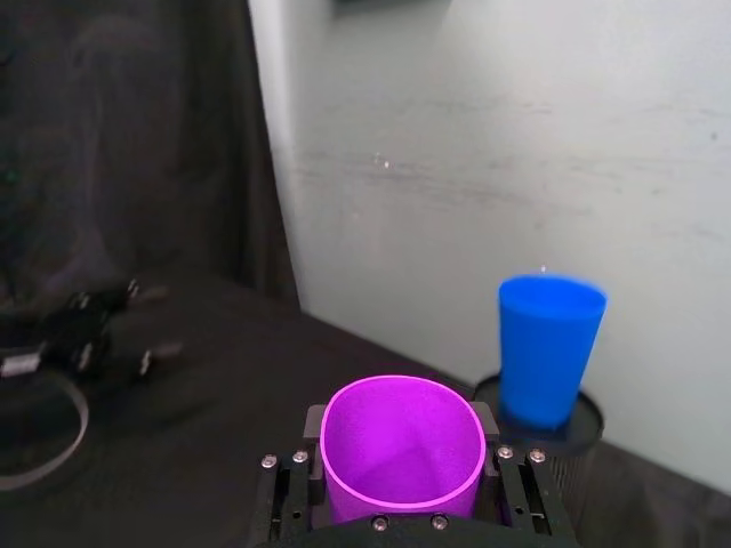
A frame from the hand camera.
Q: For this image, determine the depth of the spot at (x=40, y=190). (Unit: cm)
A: 72.6 centimeters
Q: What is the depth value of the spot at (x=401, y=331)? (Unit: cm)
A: 96.2 centimeters
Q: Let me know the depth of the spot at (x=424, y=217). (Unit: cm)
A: 83.9 centimeters
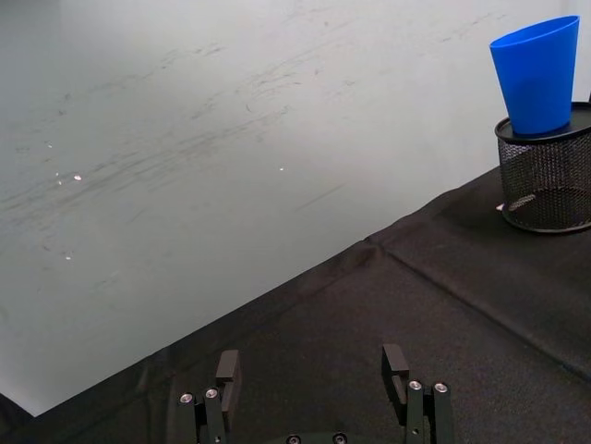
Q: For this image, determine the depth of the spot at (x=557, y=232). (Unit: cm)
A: 33.3 centimeters
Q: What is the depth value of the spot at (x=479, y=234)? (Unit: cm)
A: 37.7 centimeters
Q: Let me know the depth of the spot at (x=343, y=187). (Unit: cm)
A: 76.0 centimeters
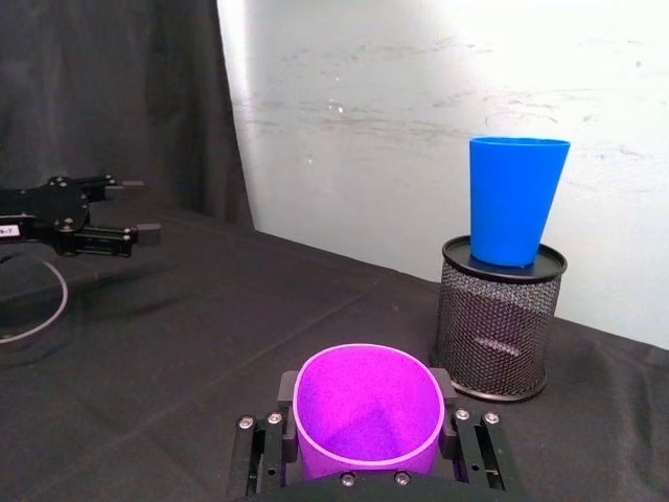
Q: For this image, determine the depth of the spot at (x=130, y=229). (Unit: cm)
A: 34.0 centimeters
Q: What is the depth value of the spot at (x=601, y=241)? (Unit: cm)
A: 62.7 centimeters
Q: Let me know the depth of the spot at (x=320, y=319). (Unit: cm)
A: 40.0 centimeters
